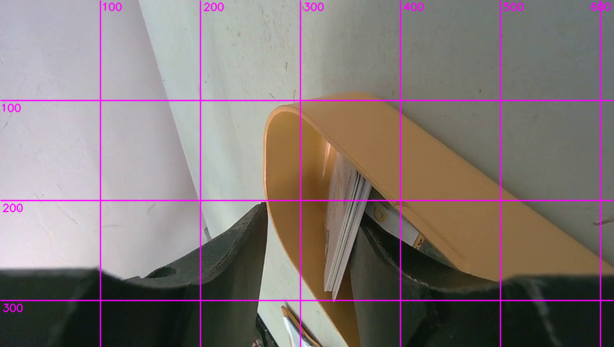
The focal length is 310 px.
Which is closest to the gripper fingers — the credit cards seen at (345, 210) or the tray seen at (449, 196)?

The credit cards.

